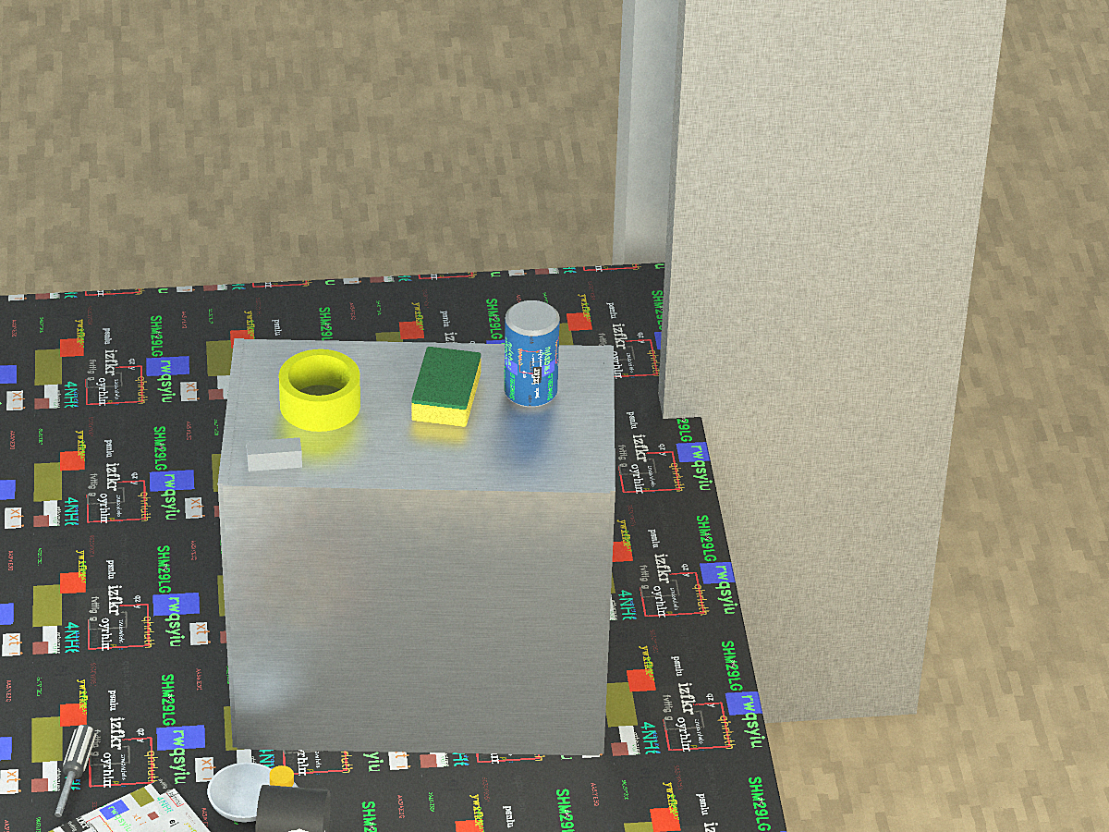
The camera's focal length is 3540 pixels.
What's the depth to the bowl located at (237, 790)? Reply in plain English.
About 4.46 m from the camera.
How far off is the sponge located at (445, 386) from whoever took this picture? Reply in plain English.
I'd say 4.32 m.
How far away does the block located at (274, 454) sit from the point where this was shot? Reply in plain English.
Roughly 4.23 m.
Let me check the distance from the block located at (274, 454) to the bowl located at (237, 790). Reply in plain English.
It comes to 0.49 m.
